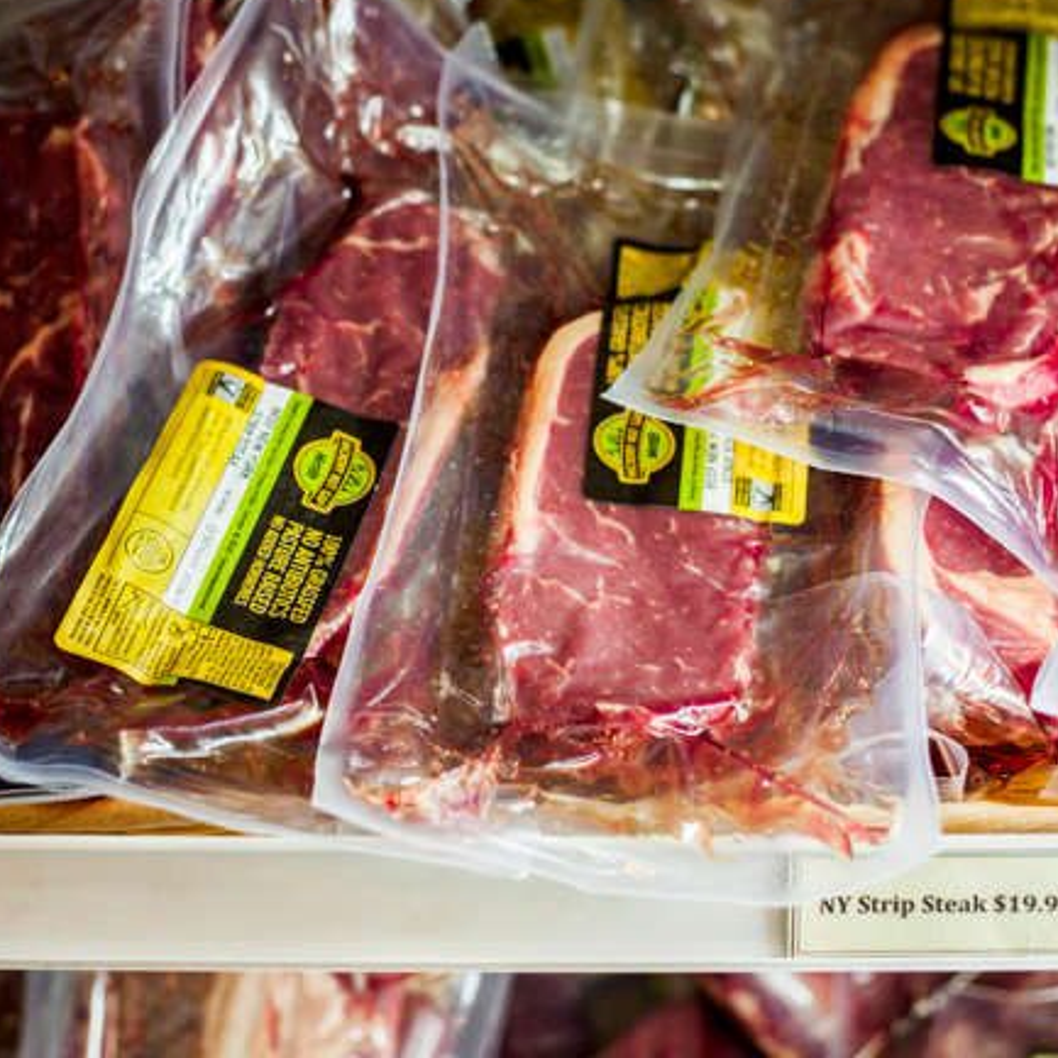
distance from camera to the yellow product label at (228, 536)? Answer in millimetres. 822 millimeters
Please estimate how far the yellow product label at (228, 536) lies from the beef cut with fat cap at (614, 577). Answer in millimetres. 113 millimeters
How far off is the spot at (426, 531) from the plastic vacuum packaging at (230, 414)? Answer in millimetres. 68 millimeters
Can you tell how far the beef cut with fat cap at (614, 577) is from the camera? Answer in millimetres. 819 millimeters
In this picture, how far from the camera is the plastic vacuum packaging at (230, 414)? Answer in millimetres. 840 millimeters
